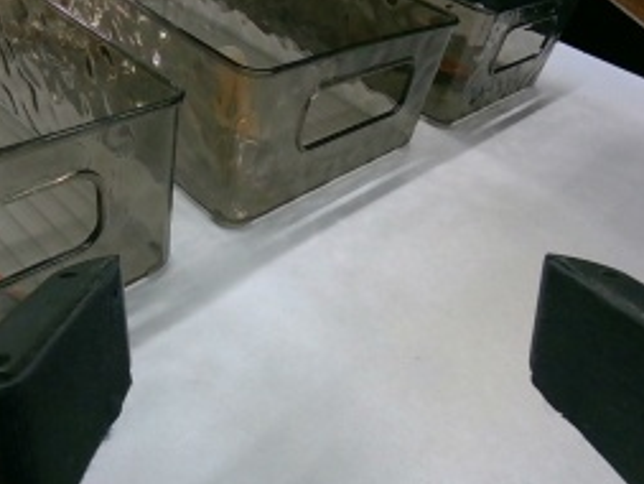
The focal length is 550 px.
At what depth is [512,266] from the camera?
0.892ft

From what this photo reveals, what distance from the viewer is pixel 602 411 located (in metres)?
0.086

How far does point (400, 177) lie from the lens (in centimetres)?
31.1

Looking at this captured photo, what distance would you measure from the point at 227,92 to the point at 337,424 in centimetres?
12.6

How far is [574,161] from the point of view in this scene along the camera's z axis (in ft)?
1.216

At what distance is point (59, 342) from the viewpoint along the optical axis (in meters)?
0.070

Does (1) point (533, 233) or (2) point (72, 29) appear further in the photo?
(1) point (533, 233)

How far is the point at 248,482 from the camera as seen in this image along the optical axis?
0.163m

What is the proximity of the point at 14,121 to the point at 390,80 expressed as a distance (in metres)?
0.204

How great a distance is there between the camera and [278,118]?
221 millimetres

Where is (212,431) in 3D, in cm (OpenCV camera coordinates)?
(-3.5, 6.0, 17.2)

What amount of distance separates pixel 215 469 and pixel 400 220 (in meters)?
0.159

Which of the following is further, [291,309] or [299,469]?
[291,309]

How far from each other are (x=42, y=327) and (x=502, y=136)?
1.160ft

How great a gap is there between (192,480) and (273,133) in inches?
5.26

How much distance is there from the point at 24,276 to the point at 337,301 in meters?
0.118

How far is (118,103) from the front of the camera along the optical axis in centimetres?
20.3

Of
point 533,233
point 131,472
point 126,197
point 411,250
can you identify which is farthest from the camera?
point 533,233

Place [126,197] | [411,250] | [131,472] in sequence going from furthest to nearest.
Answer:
[411,250]
[126,197]
[131,472]

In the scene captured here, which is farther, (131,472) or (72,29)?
(72,29)

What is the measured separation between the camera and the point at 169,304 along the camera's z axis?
20.7 centimetres

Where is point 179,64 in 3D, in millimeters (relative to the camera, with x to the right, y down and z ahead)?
(-57, -71, 218)

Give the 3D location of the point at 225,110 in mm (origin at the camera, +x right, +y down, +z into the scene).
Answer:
(-38, -51, 213)
